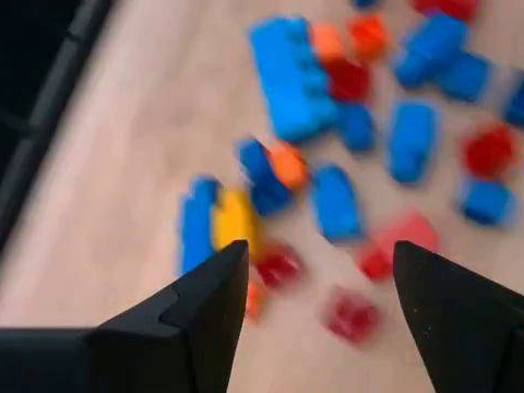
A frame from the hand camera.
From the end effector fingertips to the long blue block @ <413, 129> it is 18.8 cm.
